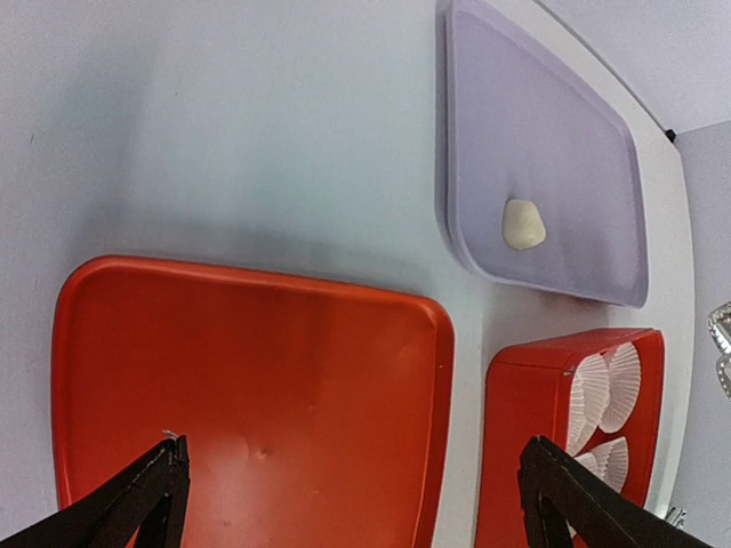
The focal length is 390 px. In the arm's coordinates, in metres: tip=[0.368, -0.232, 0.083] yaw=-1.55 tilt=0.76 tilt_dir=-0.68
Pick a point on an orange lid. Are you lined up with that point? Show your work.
Orange lid: pixel (251, 377)
Spot straight below the gripper: (263, 407)
Offset right in the image ≈ -0.005 m
Offset up in the image ≈ 0.013 m
Image right, in the arm's axes = (cos(yaw), sin(yaw)) = (cos(-1.55), sin(-1.55)) = (0.021, -1.000)
Image up, in the arm's axes = (-sin(yaw), cos(yaw)) = (1.000, 0.021)
Move = offset right × image right + offset up × image up = -0.005 × (0.021, -1.000) + 0.013 × (1.000, 0.021) = (0.013, 0.005) m
New position = tip + move = (0.368, -0.232) + (0.013, 0.005) = (0.381, -0.227) m
Distance to move = √(0.013² + 0.005²) = 0.014 m
Lined up (within 0.02 m)? 0.014 < 0.02, so yes
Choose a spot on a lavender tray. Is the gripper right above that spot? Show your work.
Lavender tray: pixel (548, 137)
Spot straight below the gripper: (263, 407)
Offset right in the image ≈ 0.223 m
Offset up in the image ≈ 0.179 m
Image right, in the arm's axes = (cos(yaw), sin(yaw)) = (cos(-1.55), sin(-1.55)) = (0.021, -1.000)
Image up, in the arm's axes = (-sin(yaw), cos(yaw)) = (1.000, 0.021)
Move = offset right × image right + offset up × image up = 0.223 × (0.021, -1.000) + 0.179 × (1.000, 0.021) = (0.184, -0.219) m
New position = tip + move = (0.368, -0.232) + (0.184, -0.219) = (0.552, -0.451) m
Distance to move = √(0.184² + (-0.219)²) = 0.286 m
Lined up (within 0.02 m)? 0.286 ≥ 0.02, so no
